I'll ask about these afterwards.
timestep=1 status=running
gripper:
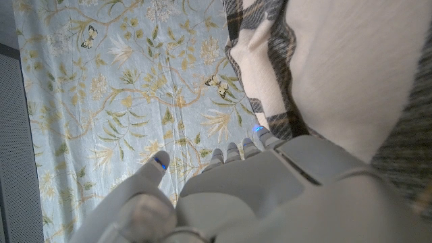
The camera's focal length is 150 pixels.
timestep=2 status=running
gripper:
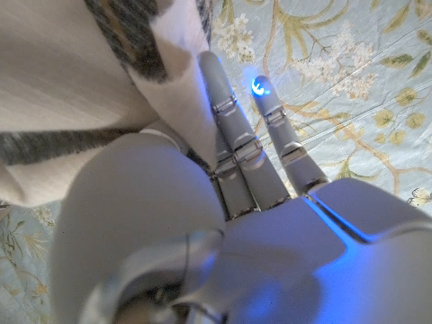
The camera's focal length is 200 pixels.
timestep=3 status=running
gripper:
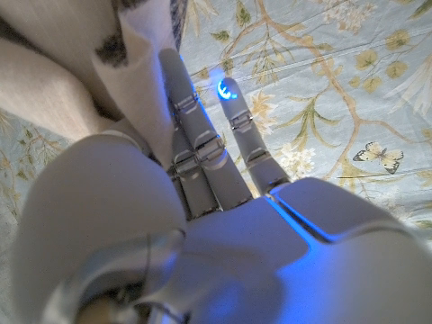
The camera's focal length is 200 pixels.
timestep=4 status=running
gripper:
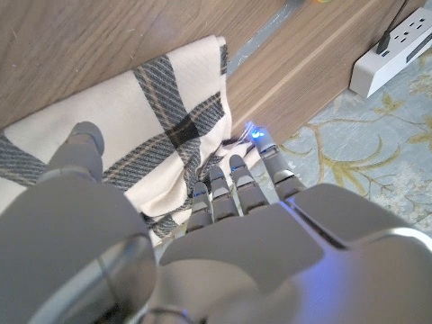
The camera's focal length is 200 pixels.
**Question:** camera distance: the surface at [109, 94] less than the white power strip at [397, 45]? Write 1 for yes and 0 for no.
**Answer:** 1

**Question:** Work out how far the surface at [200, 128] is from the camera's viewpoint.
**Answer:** 28.6 centimetres.

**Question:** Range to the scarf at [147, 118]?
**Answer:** 23.4 centimetres.

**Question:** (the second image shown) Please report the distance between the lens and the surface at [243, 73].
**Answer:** 41.3 centimetres.

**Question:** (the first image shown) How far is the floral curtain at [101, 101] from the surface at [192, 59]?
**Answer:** 36.7 centimetres.

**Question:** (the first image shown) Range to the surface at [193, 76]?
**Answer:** 53.8 centimetres.

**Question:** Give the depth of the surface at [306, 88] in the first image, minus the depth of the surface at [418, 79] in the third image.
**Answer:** -25.5 centimetres.

